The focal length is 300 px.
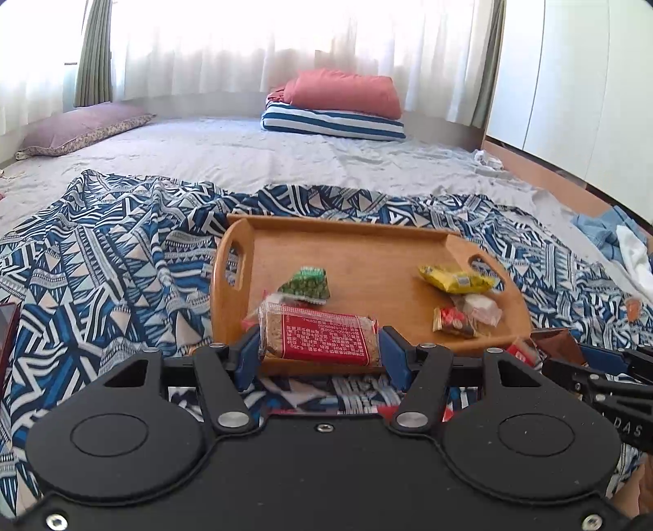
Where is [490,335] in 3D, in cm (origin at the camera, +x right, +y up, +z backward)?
(17.8, -8.4, -28.6)

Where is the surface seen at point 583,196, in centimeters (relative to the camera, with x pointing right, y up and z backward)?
(99.8, 23.6, -83.9)

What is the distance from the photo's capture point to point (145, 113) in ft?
3.987

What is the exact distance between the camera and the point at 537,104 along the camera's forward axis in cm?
98.7

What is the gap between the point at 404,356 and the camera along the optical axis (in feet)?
0.339

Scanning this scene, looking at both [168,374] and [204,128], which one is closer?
[168,374]

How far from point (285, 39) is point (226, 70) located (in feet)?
1.118

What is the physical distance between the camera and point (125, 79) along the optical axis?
116.4 centimetres

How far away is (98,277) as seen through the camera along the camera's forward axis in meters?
0.282

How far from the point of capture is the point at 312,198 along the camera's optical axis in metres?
0.512

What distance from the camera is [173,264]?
1.071 feet

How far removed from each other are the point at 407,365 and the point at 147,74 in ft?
5.813

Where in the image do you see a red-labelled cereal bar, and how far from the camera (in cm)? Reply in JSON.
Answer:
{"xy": [318, 339], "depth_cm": 14.2}

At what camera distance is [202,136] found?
0.972 metres

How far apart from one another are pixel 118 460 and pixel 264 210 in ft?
1.487

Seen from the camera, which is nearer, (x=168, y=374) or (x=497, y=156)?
(x=168, y=374)

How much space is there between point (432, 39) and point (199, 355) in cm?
183.8

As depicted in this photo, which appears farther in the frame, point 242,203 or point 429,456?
point 242,203
